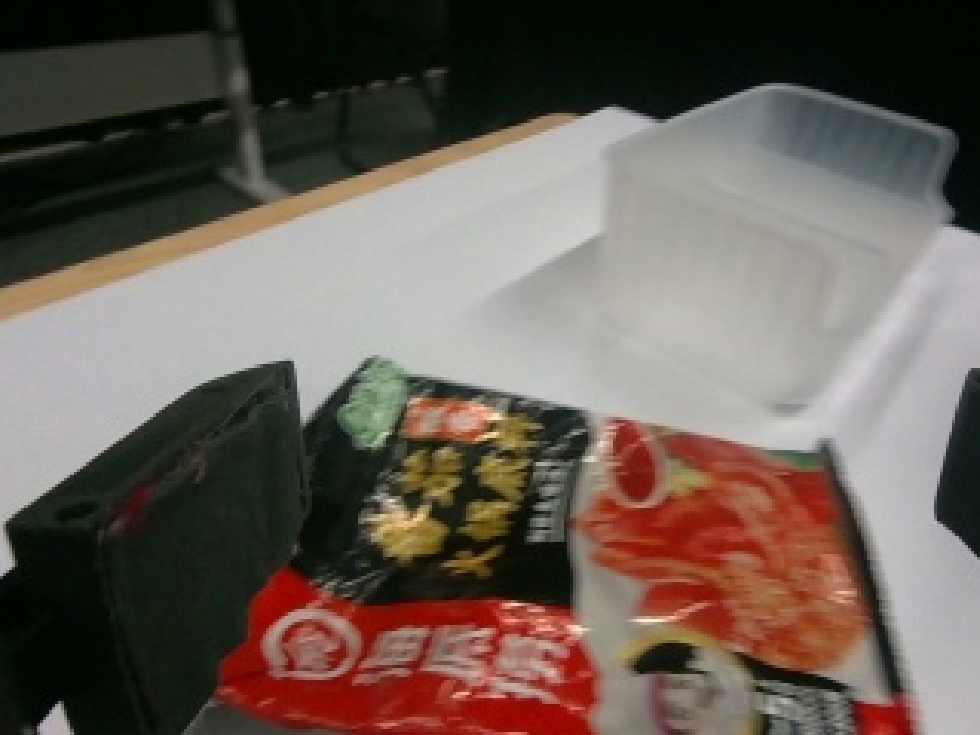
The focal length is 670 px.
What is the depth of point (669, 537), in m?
0.218
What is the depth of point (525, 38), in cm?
153.9
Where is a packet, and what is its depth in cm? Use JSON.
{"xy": [571, 571], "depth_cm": 20.8}
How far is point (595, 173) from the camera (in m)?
0.534
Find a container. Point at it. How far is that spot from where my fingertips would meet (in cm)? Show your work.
Where the fingertips would meet: at (617, 412), depth ~ 11.4 cm
Container: at (791, 169), depth ~ 47.0 cm
Ahead = object depth - fingertip depth = 47.0 - 11.4 = 35.6 cm
Right of the fingertips ~ 15.4 cm
Down from the fingertips ~ -14.8 cm
Distance = sqrt(ahead**2 + right**2 + down**2) = sqrt(35.6**2 + 15.4**2 + (-14.8)**2) = 41.5 cm
